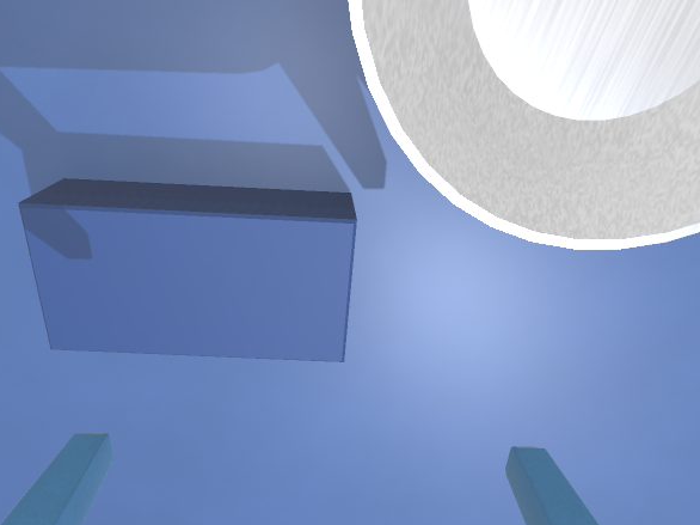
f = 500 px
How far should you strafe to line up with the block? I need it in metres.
left: 0.035

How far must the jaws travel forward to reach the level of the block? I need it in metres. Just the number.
0.050

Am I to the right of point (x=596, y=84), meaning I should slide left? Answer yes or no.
No.

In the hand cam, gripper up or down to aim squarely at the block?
up

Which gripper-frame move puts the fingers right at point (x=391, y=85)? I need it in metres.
right: 0.020, then up: 0.069, then forward: 0.058

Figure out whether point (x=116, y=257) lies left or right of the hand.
left

